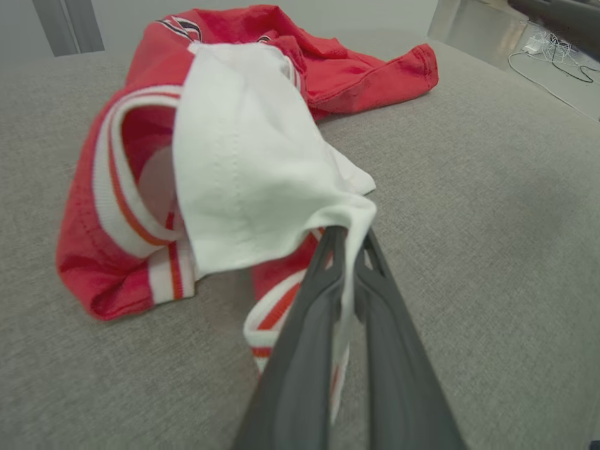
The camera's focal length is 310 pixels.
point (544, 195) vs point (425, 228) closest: Point (425, 228).
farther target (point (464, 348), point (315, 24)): Point (315, 24).
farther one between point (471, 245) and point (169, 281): Point (471, 245).
